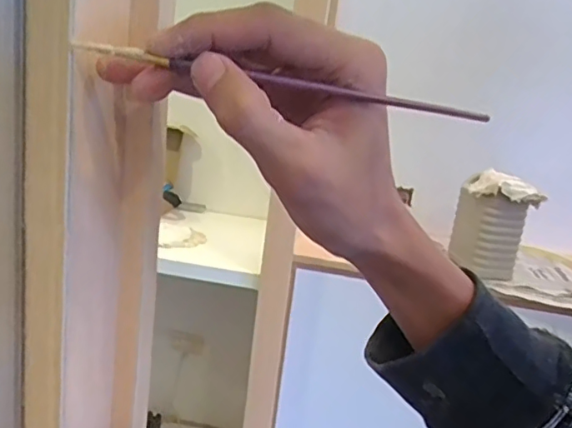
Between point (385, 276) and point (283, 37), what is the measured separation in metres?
0.12

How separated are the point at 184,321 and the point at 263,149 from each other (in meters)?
1.82

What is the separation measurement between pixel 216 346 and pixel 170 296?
23.7 cm

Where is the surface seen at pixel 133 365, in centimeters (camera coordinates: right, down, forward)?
(-8.2, 8.2, 30.3)

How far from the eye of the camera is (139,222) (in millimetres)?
286

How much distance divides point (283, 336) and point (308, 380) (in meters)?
0.14

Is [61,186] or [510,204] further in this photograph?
[510,204]

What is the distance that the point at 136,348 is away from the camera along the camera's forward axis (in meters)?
0.30

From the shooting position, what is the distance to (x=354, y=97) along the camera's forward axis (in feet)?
0.72

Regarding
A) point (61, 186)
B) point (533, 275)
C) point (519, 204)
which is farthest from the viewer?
point (533, 275)

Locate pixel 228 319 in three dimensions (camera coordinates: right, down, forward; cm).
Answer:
(-20.1, 36.5, 195.2)

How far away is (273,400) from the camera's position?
4.701 feet

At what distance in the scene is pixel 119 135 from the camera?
0.27 meters

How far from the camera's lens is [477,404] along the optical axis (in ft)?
0.90

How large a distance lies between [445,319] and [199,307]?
5.729 ft

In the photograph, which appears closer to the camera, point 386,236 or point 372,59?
point 372,59

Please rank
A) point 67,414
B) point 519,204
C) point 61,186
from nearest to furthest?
point 61,186
point 67,414
point 519,204

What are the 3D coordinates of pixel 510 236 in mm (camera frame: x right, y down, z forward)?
(513, 50, 1287)

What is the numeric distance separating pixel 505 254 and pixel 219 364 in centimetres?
107.7

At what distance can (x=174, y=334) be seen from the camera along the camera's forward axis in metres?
1.95

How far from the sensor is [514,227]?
4.194 ft

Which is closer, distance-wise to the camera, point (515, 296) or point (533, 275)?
point (515, 296)

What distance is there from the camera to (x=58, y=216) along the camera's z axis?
23.4cm
